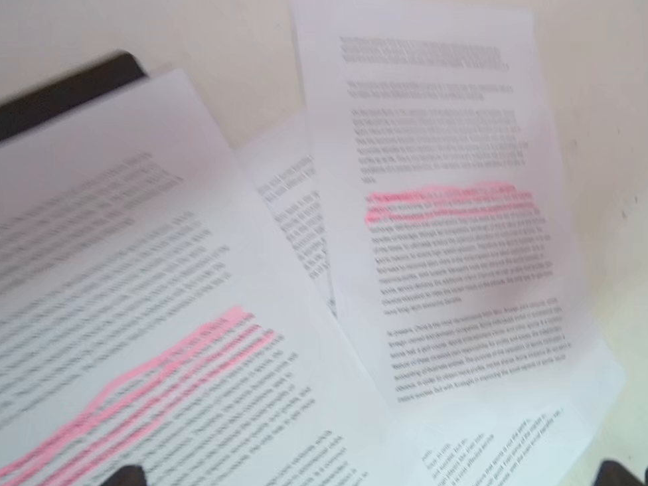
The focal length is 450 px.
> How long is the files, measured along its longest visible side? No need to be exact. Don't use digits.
twelve inches
